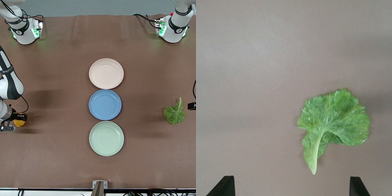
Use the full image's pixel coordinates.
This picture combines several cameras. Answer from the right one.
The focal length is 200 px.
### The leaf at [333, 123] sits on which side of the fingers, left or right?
Right.

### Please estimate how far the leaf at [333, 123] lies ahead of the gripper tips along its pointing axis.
20.4 centimeters.

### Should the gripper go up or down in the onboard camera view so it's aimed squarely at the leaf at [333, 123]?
Up.

